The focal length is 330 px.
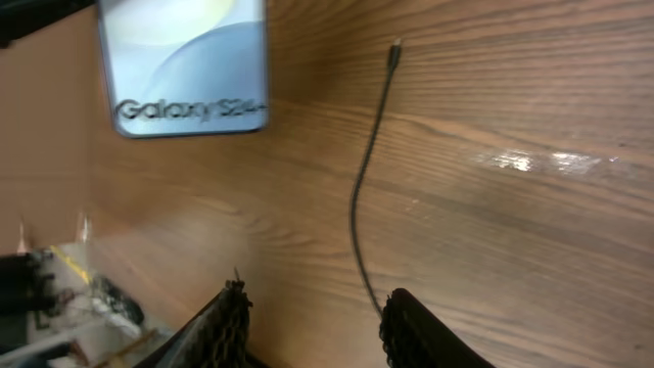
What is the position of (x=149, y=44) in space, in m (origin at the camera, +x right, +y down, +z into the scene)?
(-0.081, -0.064, 0.153)

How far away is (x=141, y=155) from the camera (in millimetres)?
603

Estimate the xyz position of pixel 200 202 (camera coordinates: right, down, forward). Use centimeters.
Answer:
(-19.4, 3.2, 52.2)

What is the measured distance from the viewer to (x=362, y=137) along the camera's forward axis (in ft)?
1.200

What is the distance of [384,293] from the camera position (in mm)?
363

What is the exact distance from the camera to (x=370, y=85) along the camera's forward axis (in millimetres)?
357

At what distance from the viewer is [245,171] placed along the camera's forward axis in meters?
0.464

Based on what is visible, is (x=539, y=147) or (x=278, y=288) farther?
(x=278, y=288)

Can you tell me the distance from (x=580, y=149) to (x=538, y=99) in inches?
2.07

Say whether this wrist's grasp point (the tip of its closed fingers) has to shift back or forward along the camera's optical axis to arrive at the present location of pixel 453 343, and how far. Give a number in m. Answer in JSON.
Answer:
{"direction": "back", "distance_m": 0.032}

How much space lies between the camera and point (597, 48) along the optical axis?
0.255 metres

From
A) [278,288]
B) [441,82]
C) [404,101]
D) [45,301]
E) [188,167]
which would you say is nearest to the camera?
[441,82]

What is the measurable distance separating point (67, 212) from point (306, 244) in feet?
1.952

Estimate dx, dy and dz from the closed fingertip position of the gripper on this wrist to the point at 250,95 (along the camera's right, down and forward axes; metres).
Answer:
(-0.037, -0.079, 0.073)

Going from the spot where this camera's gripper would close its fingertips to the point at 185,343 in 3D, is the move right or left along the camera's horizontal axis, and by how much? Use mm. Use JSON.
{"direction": "left", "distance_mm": 26}

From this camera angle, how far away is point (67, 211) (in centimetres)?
69.9

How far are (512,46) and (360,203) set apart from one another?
8.15 inches

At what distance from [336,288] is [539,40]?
12.59 inches

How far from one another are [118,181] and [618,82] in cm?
75.4

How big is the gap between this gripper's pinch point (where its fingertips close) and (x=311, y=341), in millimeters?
367

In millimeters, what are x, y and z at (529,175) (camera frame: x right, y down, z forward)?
(177, -6, 284)

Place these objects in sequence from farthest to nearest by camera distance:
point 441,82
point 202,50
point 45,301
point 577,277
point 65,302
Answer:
point 45,301, point 65,302, point 441,82, point 577,277, point 202,50

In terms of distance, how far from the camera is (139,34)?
151 mm

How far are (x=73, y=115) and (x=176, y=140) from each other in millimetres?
297

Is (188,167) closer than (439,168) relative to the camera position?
No

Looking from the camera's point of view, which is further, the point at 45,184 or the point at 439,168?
the point at 45,184

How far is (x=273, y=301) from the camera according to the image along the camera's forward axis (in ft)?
1.480
